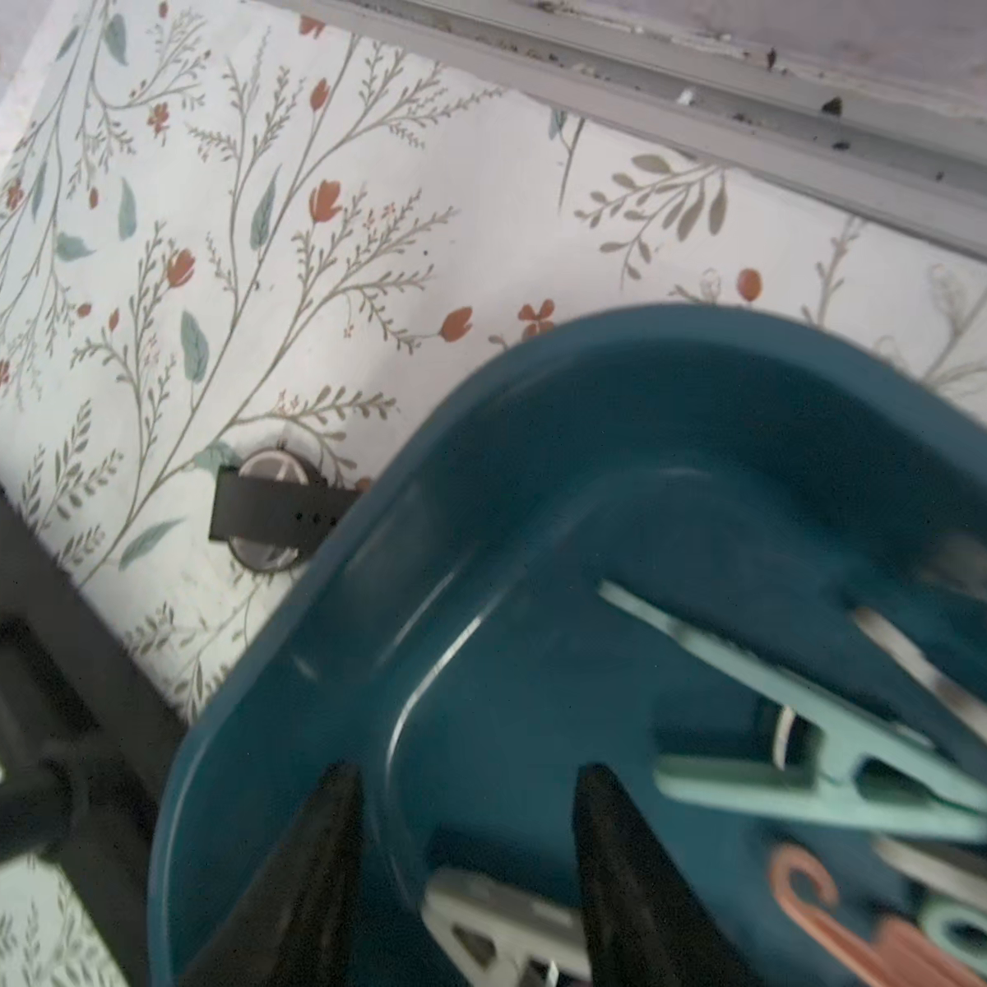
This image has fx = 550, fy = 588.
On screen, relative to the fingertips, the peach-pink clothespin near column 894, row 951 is lower.
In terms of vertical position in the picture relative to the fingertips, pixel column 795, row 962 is further down.
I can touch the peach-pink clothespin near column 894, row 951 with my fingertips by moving 8.4 centimetres to the right, 3.8 centimetres down and 0.3 centimetres back.
